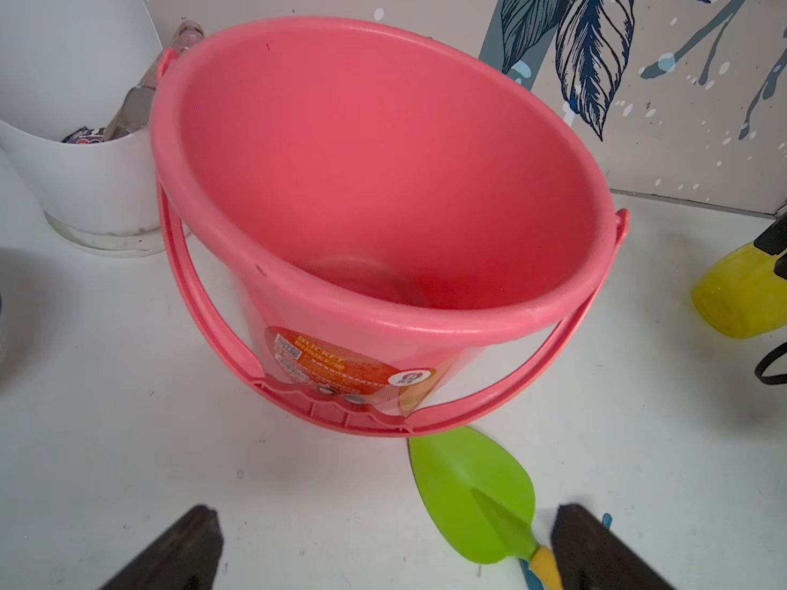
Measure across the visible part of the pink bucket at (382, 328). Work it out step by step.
True span ~ 23.5 cm
Edges: (264, 397), (449, 47)
Span in the image = sqrt((449 - 264)**2 + (397 - 47)**2) = 396 px
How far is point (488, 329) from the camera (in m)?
0.117
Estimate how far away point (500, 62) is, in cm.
44.8
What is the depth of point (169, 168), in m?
0.123
